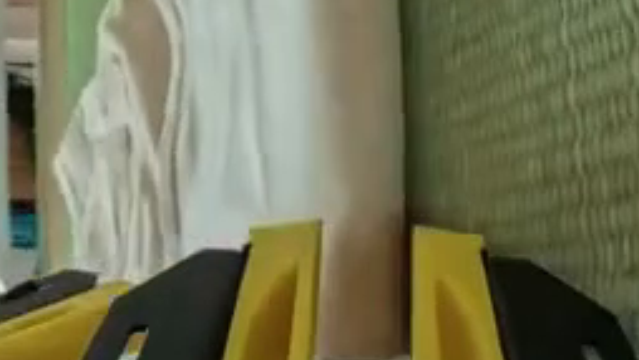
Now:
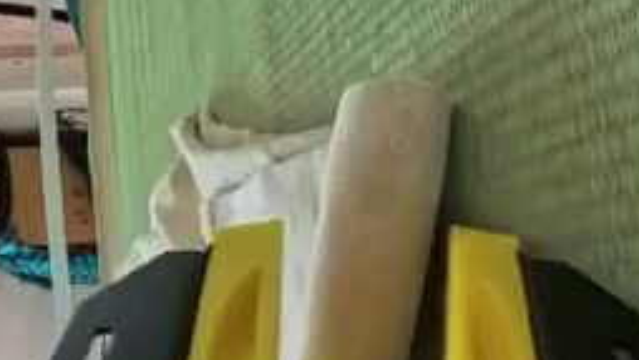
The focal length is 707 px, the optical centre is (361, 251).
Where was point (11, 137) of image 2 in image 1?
out of view
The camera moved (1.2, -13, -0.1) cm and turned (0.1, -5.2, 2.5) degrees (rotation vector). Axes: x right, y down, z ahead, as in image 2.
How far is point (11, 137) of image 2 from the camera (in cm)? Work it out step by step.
Match in image 1: out of view, so can't triangulate
Depth ~ 288.5 cm
